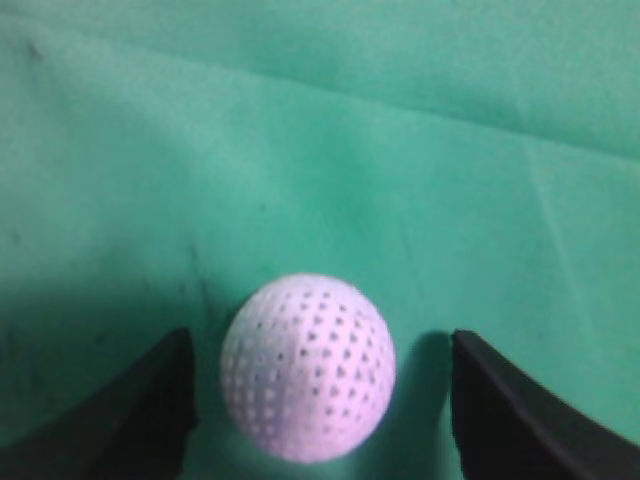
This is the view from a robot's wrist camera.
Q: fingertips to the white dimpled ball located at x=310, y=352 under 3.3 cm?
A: Yes
